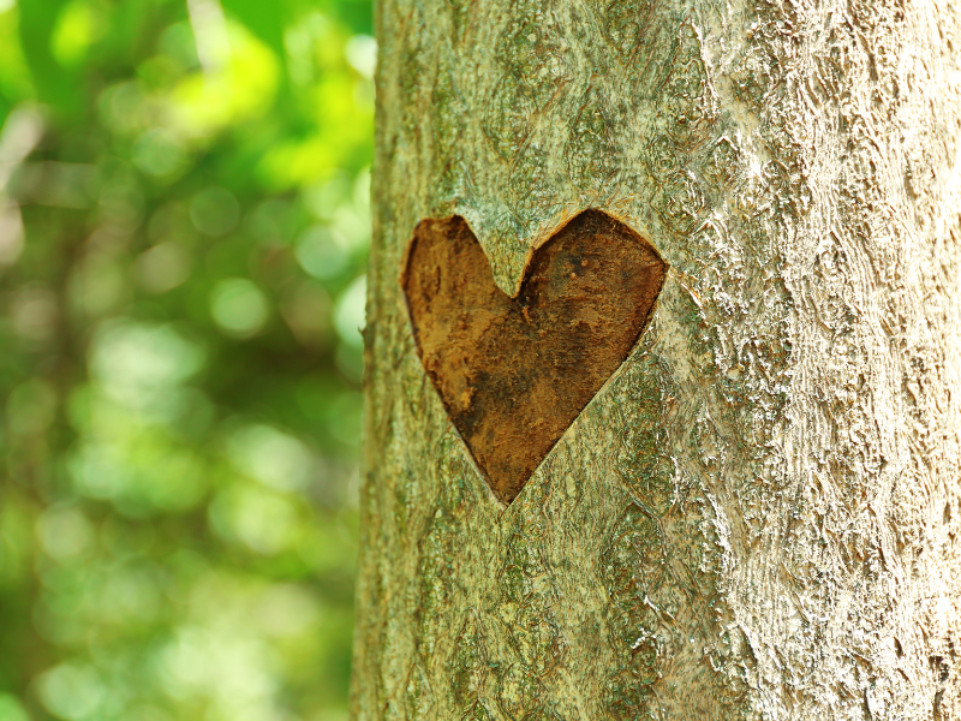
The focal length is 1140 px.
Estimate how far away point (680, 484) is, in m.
0.41
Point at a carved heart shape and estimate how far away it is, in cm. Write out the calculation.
Position in the image: (526, 333)
Endpoints: (452, 419), (620, 222)
Size in the image = sqrt((620 - 452)**2 + (419 - 222)**2) = 259 px
Physical size ~ 9.5 cm
Distance = focal length * physical size / size in the image = 1140 * 9.5 / 259 = 41.8 cm
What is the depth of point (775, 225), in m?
0.41
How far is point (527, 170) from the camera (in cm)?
41.9
